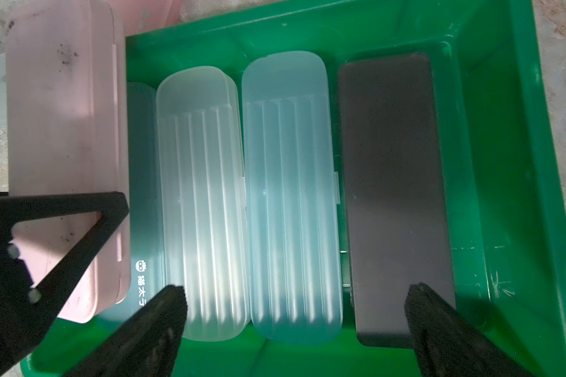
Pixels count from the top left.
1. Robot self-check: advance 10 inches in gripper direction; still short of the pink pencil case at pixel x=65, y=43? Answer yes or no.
No.
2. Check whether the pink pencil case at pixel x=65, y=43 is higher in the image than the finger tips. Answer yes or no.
Yes.
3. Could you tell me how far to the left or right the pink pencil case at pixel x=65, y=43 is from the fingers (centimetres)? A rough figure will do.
Left: 14 centimetres.
